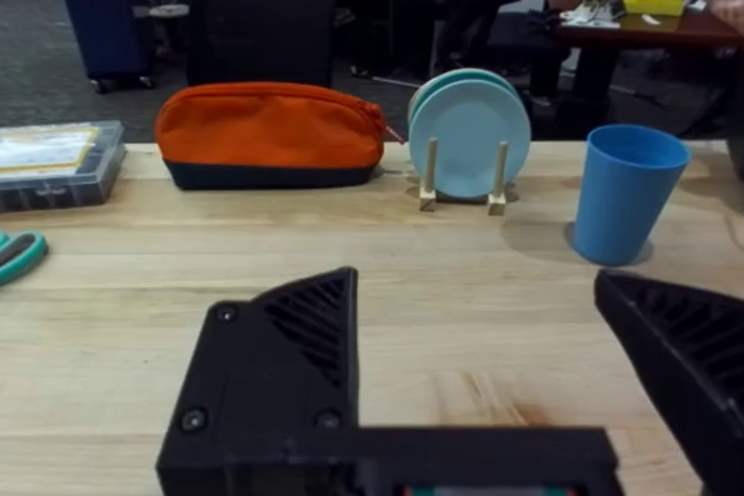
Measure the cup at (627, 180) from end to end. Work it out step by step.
Physical size ≈ 12.3 cm
Opposite edges: (599, 265), (645, 126)
Size in the image = sqrt((645 - 599)^2 + (265 - 126)^2) = 146 px
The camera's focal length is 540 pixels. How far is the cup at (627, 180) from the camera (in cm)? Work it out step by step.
Depth = focal length * physical size / size in the image = 540 * 12.3 / 146 = 45.5 cm
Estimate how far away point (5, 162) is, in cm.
54.9
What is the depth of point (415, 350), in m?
0.392
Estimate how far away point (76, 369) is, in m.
0.376
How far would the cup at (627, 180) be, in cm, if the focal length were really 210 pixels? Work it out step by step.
Depth = focal length * physical size / size in the image = 210 * 12.3 / 146 = 17.7 cm
